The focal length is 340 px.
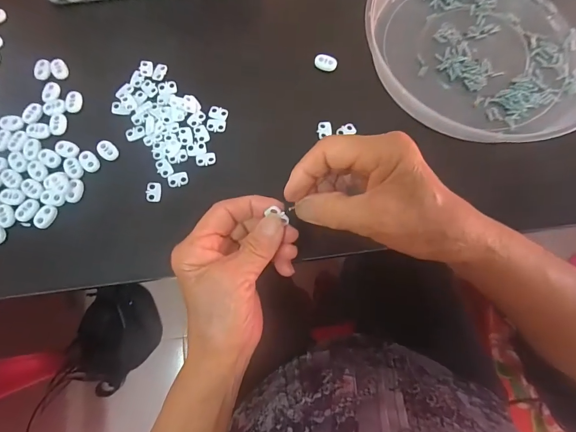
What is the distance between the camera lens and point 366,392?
324 millimetres

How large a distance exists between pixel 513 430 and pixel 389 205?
0.993ft

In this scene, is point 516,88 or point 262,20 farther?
point 262,20

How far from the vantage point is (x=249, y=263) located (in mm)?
224

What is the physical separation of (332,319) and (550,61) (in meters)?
0.47

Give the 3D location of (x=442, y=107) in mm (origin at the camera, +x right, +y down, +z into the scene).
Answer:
(152, -108, 352)

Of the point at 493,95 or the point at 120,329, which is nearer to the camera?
the point at 493,95

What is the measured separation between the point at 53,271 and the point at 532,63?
32.71 inches

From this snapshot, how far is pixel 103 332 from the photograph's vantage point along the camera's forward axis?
0.97m

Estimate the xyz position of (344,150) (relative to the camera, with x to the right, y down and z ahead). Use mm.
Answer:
(34, -40, 212)

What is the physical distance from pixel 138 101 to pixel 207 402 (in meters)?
0.28

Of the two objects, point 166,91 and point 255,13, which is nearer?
point 166,91

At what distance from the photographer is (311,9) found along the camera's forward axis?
16.62 inches

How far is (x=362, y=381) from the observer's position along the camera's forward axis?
338 mm

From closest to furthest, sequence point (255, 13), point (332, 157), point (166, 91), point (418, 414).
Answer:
1. point (332, 157)
2. point (418, 414)
3. point (166, 91)
4. point (255, 13)

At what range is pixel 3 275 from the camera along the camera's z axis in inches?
22.54

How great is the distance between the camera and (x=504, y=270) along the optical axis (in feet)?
0.69

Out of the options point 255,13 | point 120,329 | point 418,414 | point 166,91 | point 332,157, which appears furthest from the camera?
point 120,329

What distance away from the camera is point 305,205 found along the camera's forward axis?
23.4cm

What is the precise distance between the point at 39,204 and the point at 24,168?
0.04 meters

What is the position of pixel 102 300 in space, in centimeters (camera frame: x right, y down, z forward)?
(-55.5, 25.3, 96.8)

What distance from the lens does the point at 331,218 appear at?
223 mm
